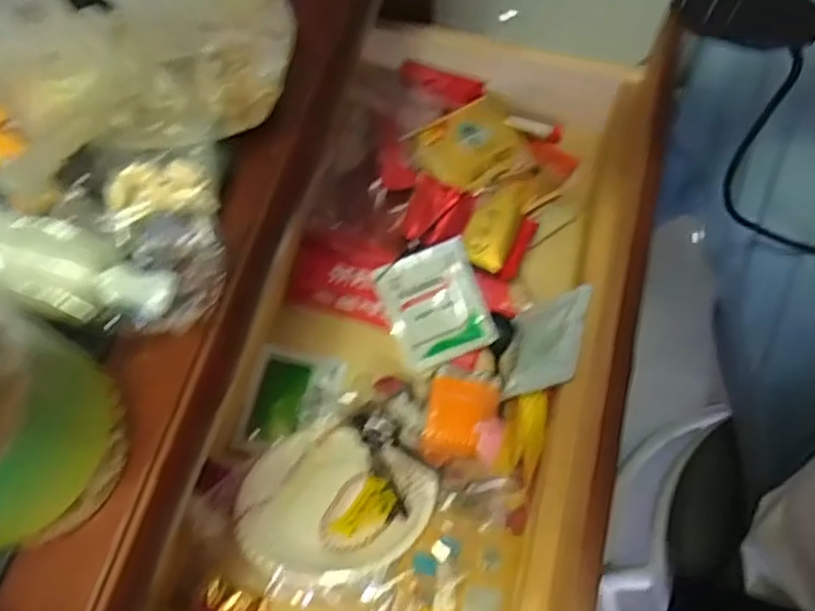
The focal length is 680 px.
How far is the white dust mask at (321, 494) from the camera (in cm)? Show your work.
Opposite edges: (235, 501), (436, 501)
Real size ≈ 13.1 cm
Size in pixels = 436 - 235 = 201 px
Depth = focal length * real size / size in pixels = 680 * 13.1 / 201 = 44.3 cm
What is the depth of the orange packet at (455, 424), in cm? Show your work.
Opposite edges: (446, 374), (446, 461)
Real size ≈ 6.4 cm
Size in pixels = 461 - 374 = 87 px
Depth = focal length * real size / size in pixels = 680 * 6.4 / 87 = 50.0 cm
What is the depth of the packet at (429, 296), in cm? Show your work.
Opposite edges: (410, 254), (452, 360)
Real size ≈ 9.0 cm
Size in pixels = sqrt((452 - 410)^2 + (360 - 254)^2) = 114 px
Depth = focal length * real size / size in pixels = 680 * 9.0 / 114 = 53.7 cm
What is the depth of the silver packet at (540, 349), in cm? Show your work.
Opposite edges: (590, 285), (504, 399)
Real size ≈ 10.4 cm
Size in pixels = sqrt((590 - 504)^2 + (399 - 285)^2) = 143 px
Depth = focal length * real size / size in pixels = 680 * 10.4 / 143 = 49.5 cm
